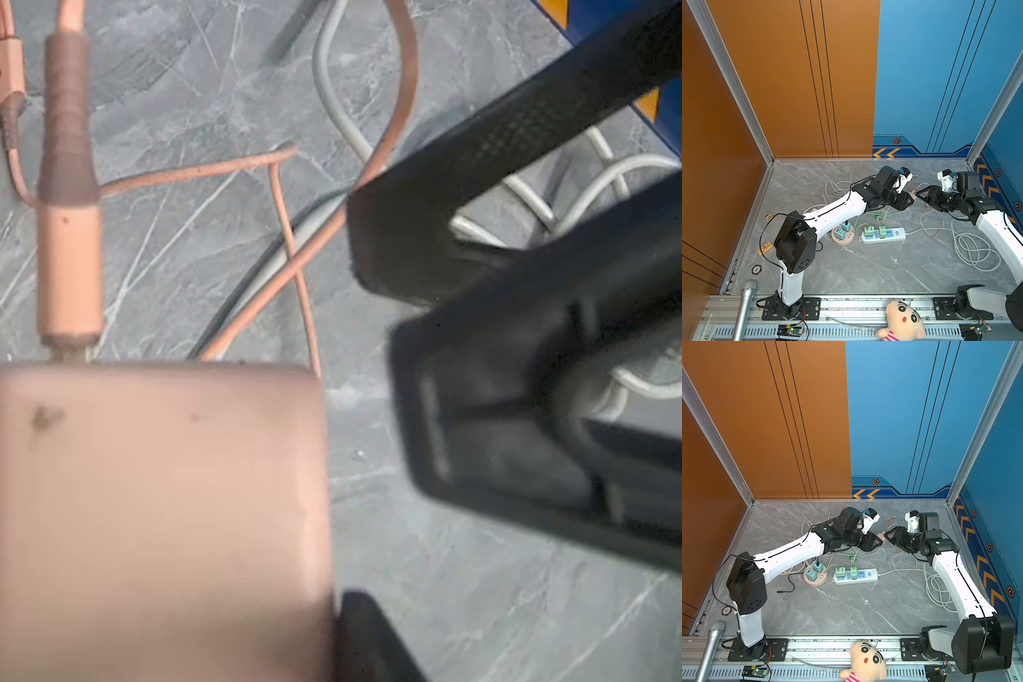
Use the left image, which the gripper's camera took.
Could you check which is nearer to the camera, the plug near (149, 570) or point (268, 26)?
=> the plug near (149, 570)
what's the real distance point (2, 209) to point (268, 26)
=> 15.9 centimeters
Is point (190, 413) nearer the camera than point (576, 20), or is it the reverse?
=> point (190, 413)
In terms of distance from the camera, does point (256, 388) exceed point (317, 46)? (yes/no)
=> no
